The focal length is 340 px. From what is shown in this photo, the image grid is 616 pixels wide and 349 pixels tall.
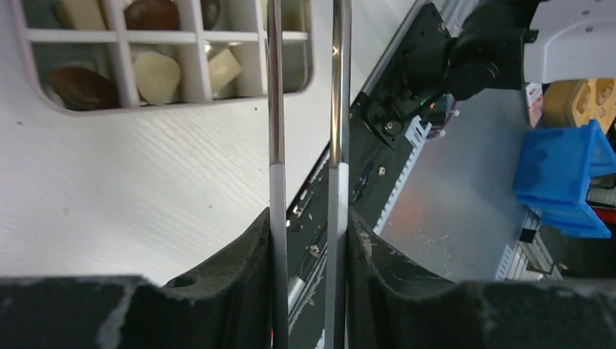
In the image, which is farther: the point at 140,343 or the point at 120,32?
the point at 120,32

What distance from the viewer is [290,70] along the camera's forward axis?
0.923ft

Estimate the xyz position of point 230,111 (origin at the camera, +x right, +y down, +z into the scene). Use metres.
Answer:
(-0.067, -0.054, 0.295)

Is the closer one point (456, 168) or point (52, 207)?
point (52, 207)

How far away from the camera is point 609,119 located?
753 mm

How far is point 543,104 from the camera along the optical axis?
684 millimetres

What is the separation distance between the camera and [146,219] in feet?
0.854

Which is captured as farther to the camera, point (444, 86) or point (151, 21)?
point (444, 86)

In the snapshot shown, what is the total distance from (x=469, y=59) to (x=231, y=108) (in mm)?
232

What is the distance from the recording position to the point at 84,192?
235 millimetres

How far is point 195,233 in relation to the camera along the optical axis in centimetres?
28.4

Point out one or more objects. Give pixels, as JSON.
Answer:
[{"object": "box", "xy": [163, 108]}]

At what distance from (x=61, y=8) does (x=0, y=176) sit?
108mm

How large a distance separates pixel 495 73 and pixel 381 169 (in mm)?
156

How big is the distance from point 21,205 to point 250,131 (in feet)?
0.552

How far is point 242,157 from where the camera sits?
1.001 ft

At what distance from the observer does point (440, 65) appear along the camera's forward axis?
369mm

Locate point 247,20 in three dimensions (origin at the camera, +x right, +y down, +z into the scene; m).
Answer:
(-0.045, -0.114, 0.251)
